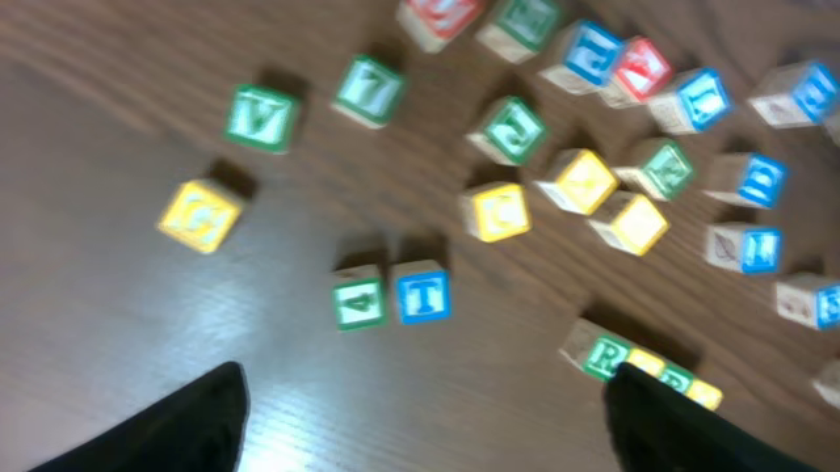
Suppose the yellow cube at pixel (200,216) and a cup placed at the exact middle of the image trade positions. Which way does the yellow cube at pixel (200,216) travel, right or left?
right

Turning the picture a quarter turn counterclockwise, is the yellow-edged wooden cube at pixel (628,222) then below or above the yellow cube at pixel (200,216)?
above

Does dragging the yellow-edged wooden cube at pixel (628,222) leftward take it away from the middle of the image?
no

